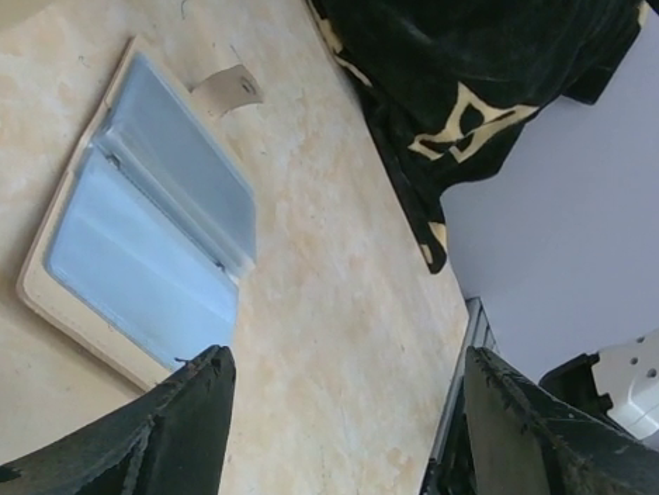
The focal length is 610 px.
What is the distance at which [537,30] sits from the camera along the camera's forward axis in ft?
1.91

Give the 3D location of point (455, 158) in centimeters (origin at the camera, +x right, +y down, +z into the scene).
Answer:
(14.6, -10.2, 70.2)

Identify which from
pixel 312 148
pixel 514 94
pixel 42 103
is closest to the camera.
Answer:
pixel 42 103

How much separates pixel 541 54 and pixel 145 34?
0.43m

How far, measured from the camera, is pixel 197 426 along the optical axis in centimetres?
11.2

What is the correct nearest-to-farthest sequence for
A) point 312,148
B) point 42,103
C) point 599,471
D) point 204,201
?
point 599,471 → point 42,103 → point 204,201 → point 312,148

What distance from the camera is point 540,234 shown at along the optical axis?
0.81 metres

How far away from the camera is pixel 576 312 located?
826 millimetres

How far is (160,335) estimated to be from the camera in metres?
0.24

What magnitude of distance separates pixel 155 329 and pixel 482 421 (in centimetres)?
14.7

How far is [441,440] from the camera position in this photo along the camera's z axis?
53.0 centimetres

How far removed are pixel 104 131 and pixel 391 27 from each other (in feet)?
1.21

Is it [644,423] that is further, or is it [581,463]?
[644,423]

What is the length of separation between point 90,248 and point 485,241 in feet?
2.26

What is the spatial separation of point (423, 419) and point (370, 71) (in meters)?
0.32

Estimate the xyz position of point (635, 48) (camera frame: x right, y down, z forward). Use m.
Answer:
(0.361, -0.234, 0.713)

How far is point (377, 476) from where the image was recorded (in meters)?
0.39

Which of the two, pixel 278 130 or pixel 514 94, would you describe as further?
pixel 514 94

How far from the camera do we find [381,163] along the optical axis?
0.62 m

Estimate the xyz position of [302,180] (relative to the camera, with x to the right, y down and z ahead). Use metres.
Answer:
(-0.018, -0.046, 0.425)

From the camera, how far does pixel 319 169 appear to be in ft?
1.51

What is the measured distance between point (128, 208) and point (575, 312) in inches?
28.63

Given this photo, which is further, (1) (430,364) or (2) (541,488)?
(1) (430,364)
